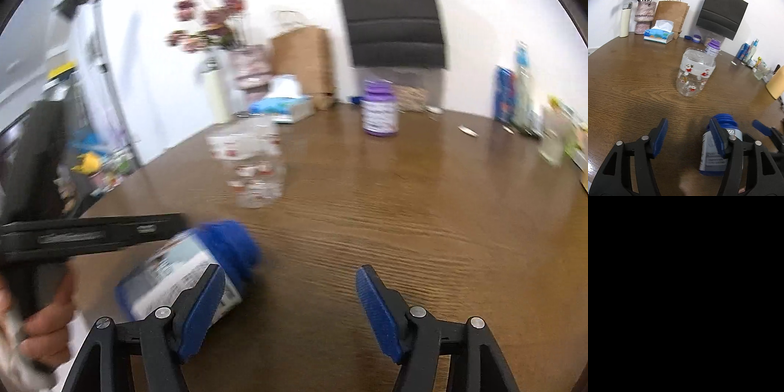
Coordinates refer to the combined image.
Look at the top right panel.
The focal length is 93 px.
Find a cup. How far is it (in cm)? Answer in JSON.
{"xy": [696, 72], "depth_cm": 15.6}
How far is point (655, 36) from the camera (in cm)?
36.5
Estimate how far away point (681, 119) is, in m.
0.17
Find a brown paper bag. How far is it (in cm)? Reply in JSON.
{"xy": [672, 16], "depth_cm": 40.2}
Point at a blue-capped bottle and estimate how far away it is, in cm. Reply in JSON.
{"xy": [711, 153], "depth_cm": 9.6}
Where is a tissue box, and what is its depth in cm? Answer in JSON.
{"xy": [659, 34], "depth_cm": 35.8}
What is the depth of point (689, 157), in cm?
12.9
